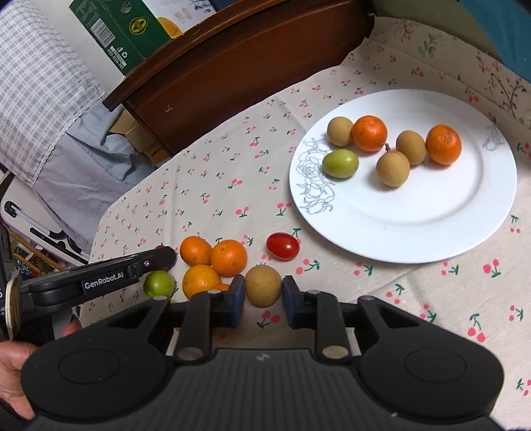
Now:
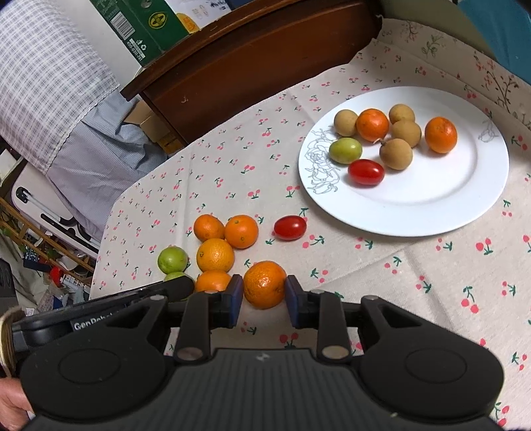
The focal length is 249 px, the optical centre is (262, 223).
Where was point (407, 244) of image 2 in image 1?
[410, 269]
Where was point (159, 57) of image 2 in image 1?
[141, 64]
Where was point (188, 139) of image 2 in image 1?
[173, 149]
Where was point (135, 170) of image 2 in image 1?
[123, 181]
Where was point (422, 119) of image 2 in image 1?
[422, 126]
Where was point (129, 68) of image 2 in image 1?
[114, 75]
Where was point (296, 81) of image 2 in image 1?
[285, 85]
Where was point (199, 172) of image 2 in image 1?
[185, 186]
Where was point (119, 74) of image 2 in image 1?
[104, 82]
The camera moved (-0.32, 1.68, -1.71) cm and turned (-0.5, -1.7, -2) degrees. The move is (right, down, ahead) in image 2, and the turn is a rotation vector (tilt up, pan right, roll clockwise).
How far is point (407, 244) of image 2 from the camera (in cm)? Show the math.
Match in image 1: (410, 269)
Lens distortion: too large to triangulate
Depth ≈ 15.0 cm
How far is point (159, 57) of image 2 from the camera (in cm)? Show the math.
Match in image 1: (141, 64)
Lens distortion: too large to triangulate
Depth ≈ 32.0 cm
